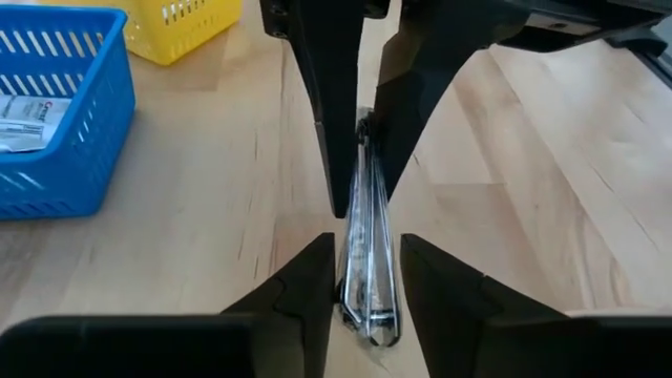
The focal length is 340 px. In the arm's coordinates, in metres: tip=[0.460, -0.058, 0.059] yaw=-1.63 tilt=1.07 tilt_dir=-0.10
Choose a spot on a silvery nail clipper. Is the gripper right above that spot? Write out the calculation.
Silvery nail clipper: at (365, 242)
Where the gripper would land: (370, 251)
Offset right in the picture: about -0.003 m
Offset up in the picture: about -0.001 m
Picture right, in the arm's axes = (cos(yaw), sin(yaw)) = (cos(-1.63), sin(-1.63)) = (-0.059, -0.998)
Picture up, in the arm's axes = (-sin(yaw), cos(yaw)) = (0.998, -0.059)
Move = offset right * picture right + offset up * picture up = -0.003 * (-0.059, -0.998) + (-0.001) * (0.998, -0.059) = (-0.001, 0.003) m
Goal = tip + move = (0.460, -0.058) + (-0.001, 0.003) = (0.459, -0.055) m
Distance to move = sqrt((-0.001)^2 + 0.003^2) = 0.003 m
Lined up (within 0.02 m)? 0.003 < 0.02, so yes
